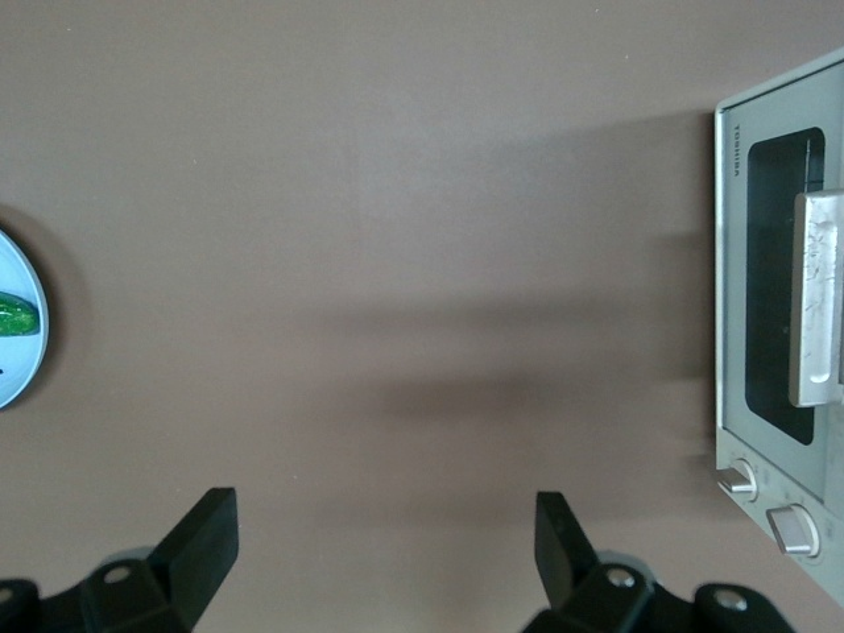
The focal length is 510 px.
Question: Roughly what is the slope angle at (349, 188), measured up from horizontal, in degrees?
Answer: 0

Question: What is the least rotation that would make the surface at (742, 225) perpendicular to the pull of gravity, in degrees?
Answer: 87

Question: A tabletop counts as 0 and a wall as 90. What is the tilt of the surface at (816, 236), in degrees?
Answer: 4

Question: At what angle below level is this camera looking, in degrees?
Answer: 80

